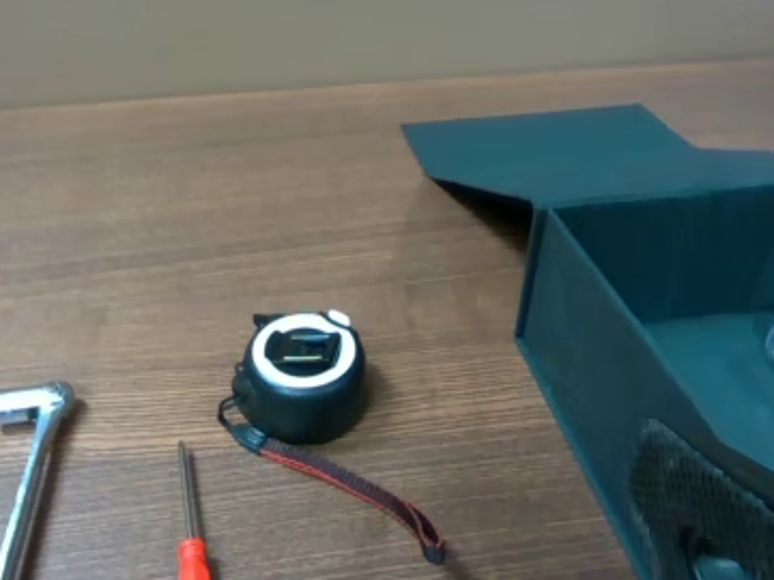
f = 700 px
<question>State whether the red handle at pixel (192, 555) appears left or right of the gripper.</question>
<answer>Left.</answer>
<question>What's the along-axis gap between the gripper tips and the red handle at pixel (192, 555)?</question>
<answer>95 millimeters.</answer>
